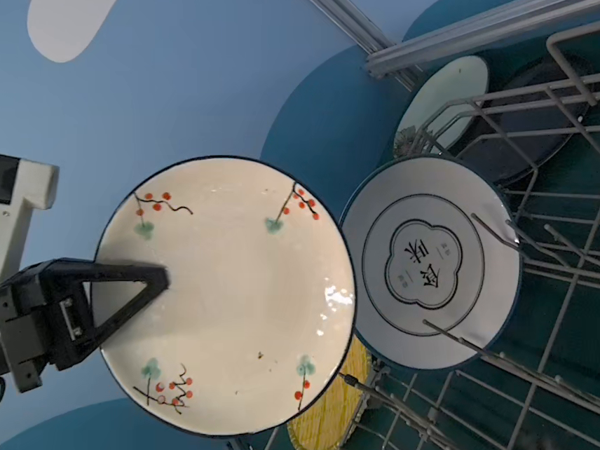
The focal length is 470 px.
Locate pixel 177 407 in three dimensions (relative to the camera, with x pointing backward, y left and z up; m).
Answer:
(-0.362, 0.091, -0.127)

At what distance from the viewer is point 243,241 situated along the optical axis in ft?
1.209

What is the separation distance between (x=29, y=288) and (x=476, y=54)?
0.693 meters

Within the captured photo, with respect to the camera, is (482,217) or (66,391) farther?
(66,391)

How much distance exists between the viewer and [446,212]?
18.50 inches

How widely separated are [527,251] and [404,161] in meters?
0.183

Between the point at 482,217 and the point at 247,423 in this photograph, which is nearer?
the point at 247,423

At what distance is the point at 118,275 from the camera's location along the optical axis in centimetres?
35.0

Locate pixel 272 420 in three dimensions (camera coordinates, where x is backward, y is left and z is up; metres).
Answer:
(-0.354, 0.019, -0.134)

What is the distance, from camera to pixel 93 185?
72.8 cm

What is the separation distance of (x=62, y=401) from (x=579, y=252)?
0.736 meters

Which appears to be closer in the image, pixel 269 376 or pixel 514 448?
pixel 269 376

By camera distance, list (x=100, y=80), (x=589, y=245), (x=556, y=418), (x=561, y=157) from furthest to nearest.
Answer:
(x=100, y=80)
(x=561, y=157)
(x=589, y=245)
(x=556, y=418)

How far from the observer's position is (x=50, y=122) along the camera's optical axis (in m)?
0.696

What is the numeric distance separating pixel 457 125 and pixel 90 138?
55.5 cm

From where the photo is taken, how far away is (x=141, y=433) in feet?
2.641

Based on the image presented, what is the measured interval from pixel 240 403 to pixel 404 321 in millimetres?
180

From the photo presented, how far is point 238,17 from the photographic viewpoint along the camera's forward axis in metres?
0.795

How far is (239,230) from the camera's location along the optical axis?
36.7 centimetres

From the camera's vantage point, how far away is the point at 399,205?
46.2 centimetres

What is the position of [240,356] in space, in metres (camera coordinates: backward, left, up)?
(-0.371, 0.045, -0.094)

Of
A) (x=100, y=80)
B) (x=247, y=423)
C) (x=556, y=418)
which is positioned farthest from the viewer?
(x=100, y=80)

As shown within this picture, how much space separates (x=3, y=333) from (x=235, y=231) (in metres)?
0.162
